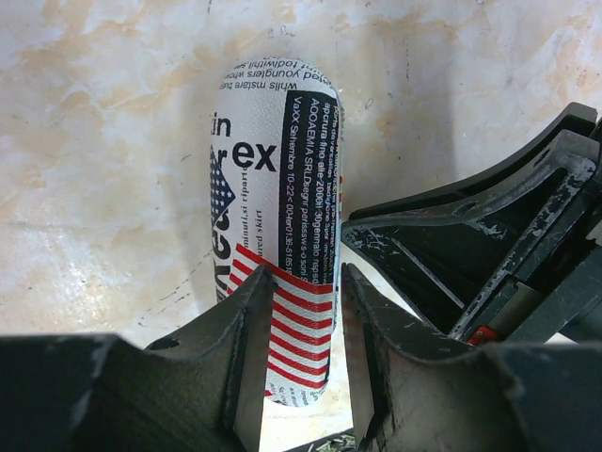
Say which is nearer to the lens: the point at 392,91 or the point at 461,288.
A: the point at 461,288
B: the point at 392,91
A: the point at 461,288
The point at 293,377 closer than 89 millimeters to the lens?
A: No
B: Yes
A: No
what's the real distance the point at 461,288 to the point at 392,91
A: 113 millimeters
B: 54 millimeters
A: 113 millimeters
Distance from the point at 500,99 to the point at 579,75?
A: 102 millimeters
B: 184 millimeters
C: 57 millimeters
C: 57 millimeters
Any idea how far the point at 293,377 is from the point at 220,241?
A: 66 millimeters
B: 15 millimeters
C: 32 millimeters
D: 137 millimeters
A: 66 millimeters
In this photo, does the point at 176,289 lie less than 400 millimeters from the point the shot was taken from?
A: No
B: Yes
B: Yes
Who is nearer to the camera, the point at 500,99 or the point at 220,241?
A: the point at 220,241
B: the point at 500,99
A: the point at 220,241
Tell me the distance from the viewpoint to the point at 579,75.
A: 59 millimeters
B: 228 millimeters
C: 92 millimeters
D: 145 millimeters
B: 228 millimeters
